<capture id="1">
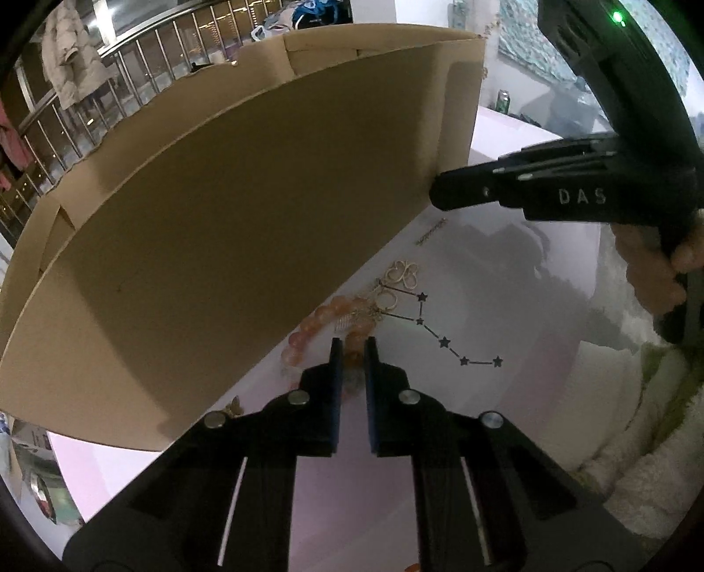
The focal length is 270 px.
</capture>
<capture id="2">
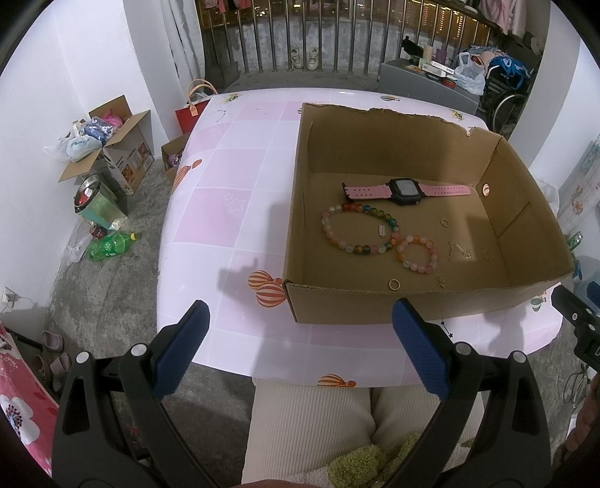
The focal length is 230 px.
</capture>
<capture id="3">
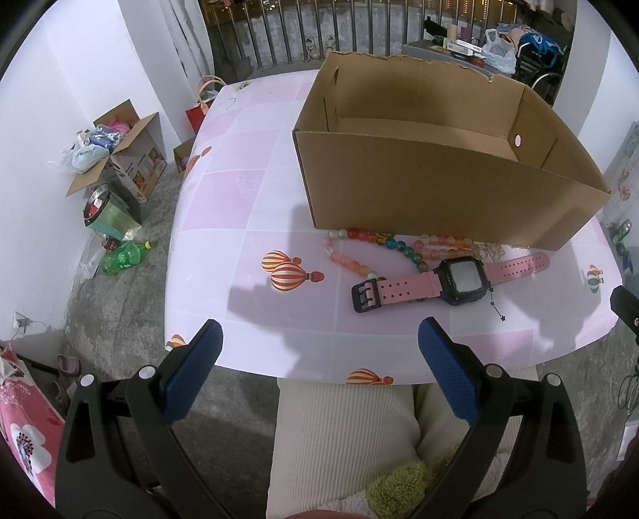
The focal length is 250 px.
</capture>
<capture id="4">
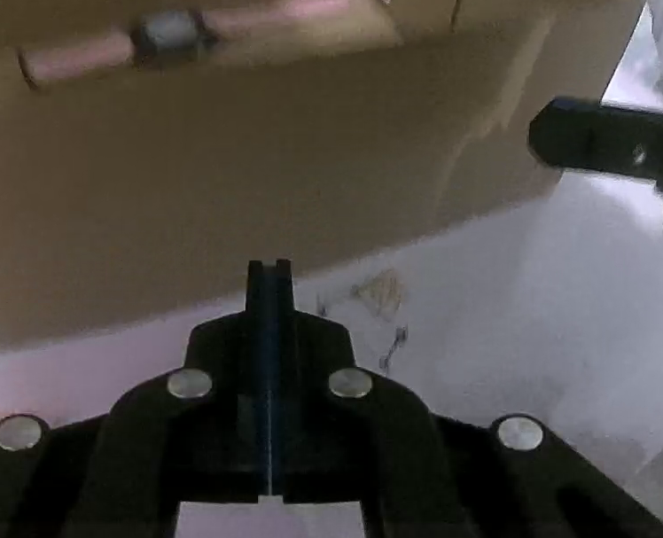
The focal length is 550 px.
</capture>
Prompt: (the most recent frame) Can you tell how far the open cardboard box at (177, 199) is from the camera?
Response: Estimated at 14.2 cm.

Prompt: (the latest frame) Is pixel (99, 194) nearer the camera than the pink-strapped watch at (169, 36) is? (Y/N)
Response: Y

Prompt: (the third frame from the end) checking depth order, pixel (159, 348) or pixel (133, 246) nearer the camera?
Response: Pixel (159, 348) is closer to the camera.

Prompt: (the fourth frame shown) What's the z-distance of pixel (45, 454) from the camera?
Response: I'd say 6.4 cm.

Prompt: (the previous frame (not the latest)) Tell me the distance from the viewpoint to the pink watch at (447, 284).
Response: 17.9 cm, roughly.

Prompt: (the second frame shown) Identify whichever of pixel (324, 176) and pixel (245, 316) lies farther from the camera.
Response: Looks like pixel (324, 176).

